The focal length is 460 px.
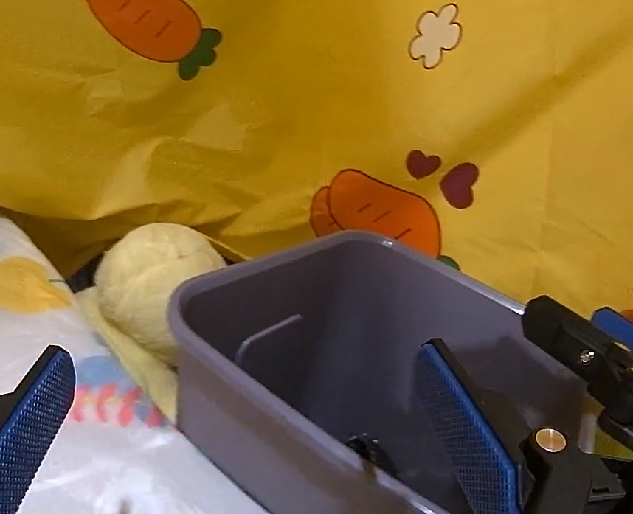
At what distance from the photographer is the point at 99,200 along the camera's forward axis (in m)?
0.45

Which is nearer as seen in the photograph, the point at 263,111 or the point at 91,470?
the point at 91,470

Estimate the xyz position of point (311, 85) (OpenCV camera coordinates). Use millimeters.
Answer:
(-2, -196, 491)

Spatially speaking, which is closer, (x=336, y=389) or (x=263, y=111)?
(x=336, y=389)

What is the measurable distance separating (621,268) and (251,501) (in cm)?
37.7

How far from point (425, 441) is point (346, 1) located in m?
0.45

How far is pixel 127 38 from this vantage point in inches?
15.42

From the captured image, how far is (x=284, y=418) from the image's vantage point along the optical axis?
17.1cm

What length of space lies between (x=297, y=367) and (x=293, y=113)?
0.30 meters

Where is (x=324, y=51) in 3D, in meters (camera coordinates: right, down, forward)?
(0.015, -0.228, 0.468)

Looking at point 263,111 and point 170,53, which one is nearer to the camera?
point 170,53

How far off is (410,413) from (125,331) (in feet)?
0.88

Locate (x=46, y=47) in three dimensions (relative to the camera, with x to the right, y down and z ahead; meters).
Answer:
(-0.252, -0.200, 0.337)

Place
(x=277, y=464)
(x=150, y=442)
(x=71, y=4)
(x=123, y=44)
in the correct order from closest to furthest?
(x=277, y=464)
(x=150, y=442)
(x=71, y=4)
(x=123, y=44)

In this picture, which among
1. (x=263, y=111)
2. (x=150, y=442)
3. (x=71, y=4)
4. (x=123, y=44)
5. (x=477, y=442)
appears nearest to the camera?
(x=477, y=442)

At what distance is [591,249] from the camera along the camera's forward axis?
377mm

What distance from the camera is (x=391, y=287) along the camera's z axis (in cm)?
38.2

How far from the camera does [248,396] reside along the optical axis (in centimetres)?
18.0

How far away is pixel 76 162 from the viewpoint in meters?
0.41

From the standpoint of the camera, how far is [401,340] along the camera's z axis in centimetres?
38.7

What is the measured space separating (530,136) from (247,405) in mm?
354

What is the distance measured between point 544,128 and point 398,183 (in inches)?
6.40

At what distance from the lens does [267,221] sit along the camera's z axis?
56.5 centimetres
